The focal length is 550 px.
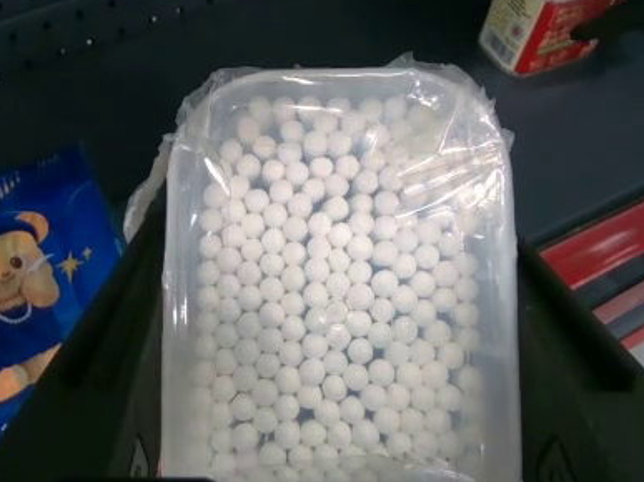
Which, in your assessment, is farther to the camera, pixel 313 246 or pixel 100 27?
pixel 100 27

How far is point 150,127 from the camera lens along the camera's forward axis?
0.383 metres

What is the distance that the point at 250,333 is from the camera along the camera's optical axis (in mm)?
110

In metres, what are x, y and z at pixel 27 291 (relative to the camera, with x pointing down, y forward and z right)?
(0.024, 0.254, -0.141)

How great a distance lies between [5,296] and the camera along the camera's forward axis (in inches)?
9.93

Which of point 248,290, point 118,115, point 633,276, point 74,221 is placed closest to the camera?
point 248,290

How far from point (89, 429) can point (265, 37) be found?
400 millimetres

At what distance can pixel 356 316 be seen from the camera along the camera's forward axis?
0.370ft

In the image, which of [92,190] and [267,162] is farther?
[92,190]

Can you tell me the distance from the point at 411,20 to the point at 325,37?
7.1 cm

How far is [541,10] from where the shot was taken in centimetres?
36.5

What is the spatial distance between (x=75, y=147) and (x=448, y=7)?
31.3 centimetres

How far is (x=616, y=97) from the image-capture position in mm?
406

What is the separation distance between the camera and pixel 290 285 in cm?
11.3

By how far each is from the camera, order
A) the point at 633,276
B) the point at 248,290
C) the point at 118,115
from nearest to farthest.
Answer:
the point at 248,290 → the point at 118,115 → the point at 633,276

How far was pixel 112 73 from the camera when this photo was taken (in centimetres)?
40.8

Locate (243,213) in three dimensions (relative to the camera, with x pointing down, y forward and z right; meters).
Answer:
(-0.006, 0.112, -0.016)

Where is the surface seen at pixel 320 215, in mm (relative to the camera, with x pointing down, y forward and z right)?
(-5, 114, -1)

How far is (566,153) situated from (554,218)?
0.054 m

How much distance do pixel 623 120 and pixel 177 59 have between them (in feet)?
1.063

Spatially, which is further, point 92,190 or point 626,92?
point 626,92

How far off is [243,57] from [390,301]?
0.348 metres

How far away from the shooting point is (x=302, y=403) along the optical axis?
0.109m
